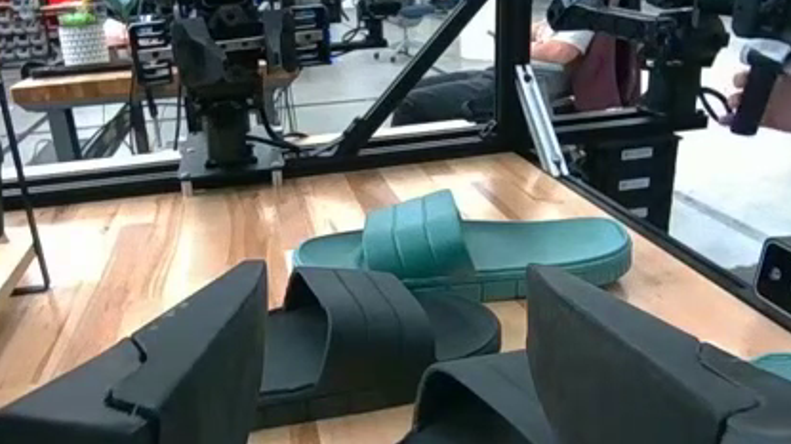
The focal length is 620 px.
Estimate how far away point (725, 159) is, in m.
3.612
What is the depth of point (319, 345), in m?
0.393
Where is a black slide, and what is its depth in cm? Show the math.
Position in the image: (359, 336)
Endpoints: (377, 409), (384, 274)
Size in pixels = √((384 - 377)² + (409 - 274)²) = 135 px
Physical size ≈ 8.5 cm
Distance from the camera = focal length × physical size / size in pixels = 620 × 8.5 / 135 = 39.0 cm
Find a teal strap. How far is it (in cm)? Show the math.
Position in the image: (414, 248)
Endpoints: (362, 253), (462, 229)
Size in pixels = √((462 - 362)² + (253 - 229)²) = 103 px
Physical size ≈ 7.8 cm
Distance from the camera = focal length × physical size / size in pixels = 620 × 7.8 / 103 = 47.0 cm
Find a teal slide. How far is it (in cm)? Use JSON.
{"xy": [452, 256], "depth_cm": 45.8}
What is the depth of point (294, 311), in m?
0.427
